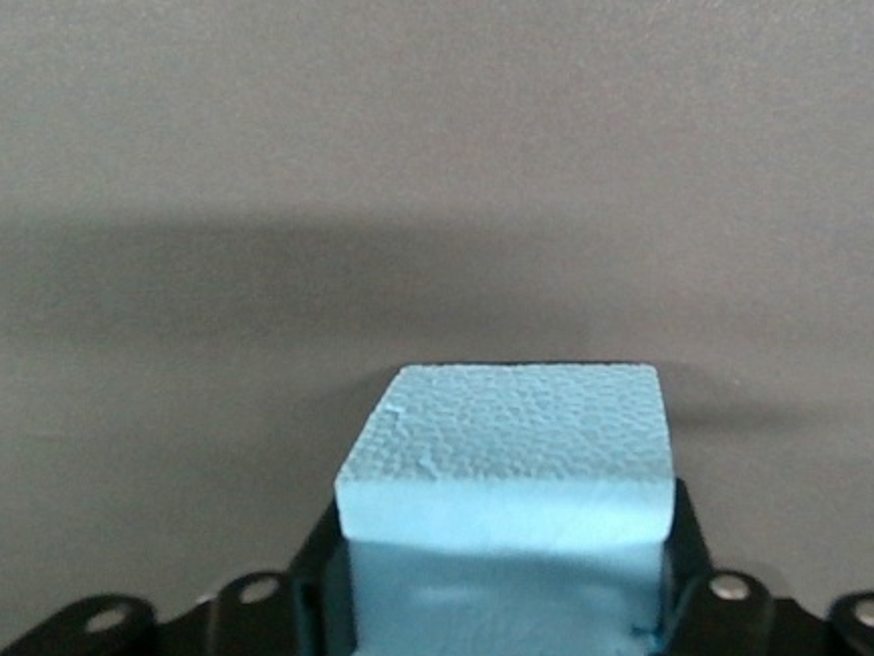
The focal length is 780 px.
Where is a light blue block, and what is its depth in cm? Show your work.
Location: (505, 491)
Opposite edges: (352, 550), (661, 550)
Size in pixels = 661 - 352 = 309 px
True size ≈ 5.3 cm
Depth = focal length · true size / size in pixels = 780 · 5.3 / 309 = 13.4 cm
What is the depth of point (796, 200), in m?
0.185
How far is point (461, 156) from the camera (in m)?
0.181
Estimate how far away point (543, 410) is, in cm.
15.7
